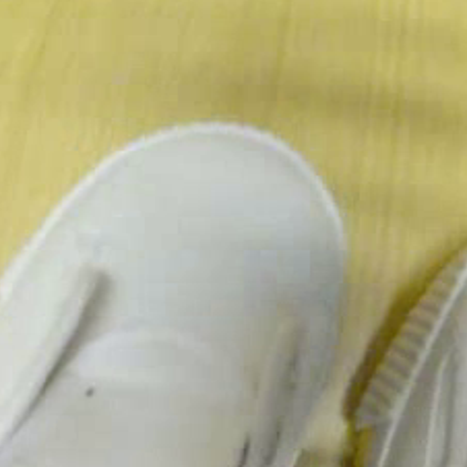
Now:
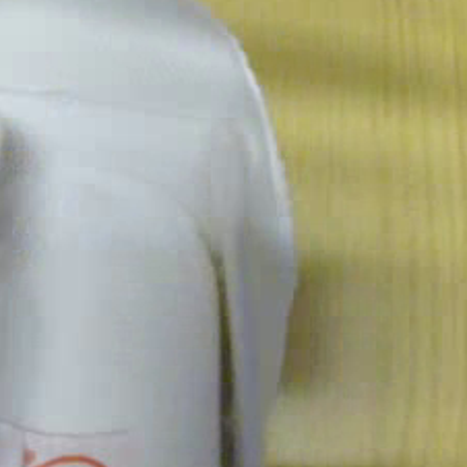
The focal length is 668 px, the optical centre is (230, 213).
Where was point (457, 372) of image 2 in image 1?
out of view
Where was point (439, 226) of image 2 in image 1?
out of view
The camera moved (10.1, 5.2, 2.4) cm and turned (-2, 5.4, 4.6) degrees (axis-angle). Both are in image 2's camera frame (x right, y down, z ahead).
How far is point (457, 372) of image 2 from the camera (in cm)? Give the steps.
Same point in image 1: out of view, so can't triangulate
Depth ≈ 15.7 cm
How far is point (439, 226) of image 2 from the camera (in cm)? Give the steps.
Same point in image 1: out of view, so can't triangulate
Depth ≈ 16.8 cm
